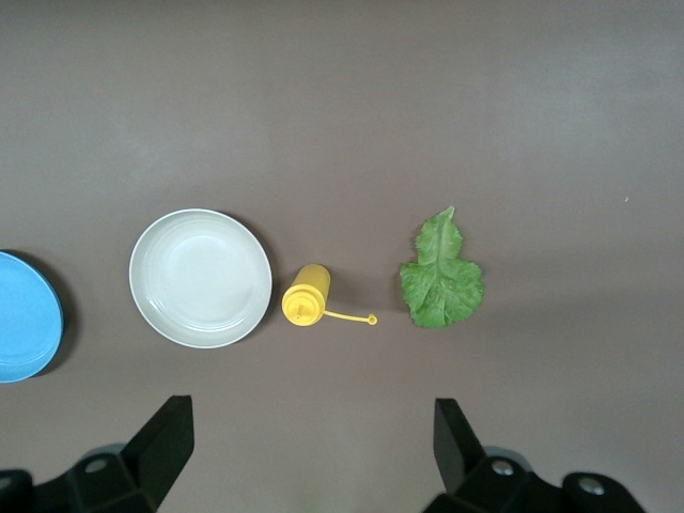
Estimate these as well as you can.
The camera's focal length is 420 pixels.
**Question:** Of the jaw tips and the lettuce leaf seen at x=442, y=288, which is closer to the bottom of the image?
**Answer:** The jaw tips.

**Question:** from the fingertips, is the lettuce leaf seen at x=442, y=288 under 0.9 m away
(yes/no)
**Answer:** Yes.

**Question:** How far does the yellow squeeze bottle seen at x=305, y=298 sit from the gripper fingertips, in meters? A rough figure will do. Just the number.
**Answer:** 0.28

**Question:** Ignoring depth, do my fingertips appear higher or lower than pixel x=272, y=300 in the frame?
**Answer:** Lower.

